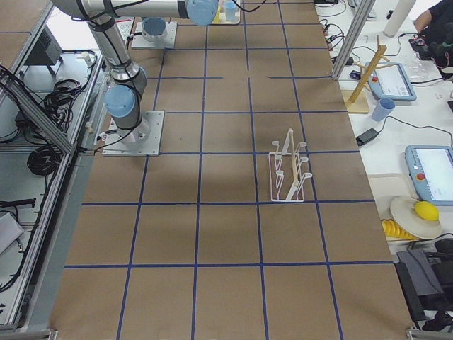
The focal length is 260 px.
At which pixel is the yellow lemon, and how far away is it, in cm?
(426, 210), 104.2 cm
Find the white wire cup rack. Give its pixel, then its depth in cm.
(287, 177), 111.5 cm
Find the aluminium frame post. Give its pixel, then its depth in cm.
(363, 14), 110.0 cm
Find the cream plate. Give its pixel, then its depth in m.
(403, 211), 1.088 m
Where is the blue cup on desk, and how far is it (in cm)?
(385, 105), 130.8 cm
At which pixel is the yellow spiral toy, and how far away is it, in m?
(391, 229), 1.042 m
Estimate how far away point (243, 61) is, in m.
1.493
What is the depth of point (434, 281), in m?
0.891
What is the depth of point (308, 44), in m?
1.557
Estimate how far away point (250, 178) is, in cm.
111.6
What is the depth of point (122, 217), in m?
1.036
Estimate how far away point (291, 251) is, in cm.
96.6
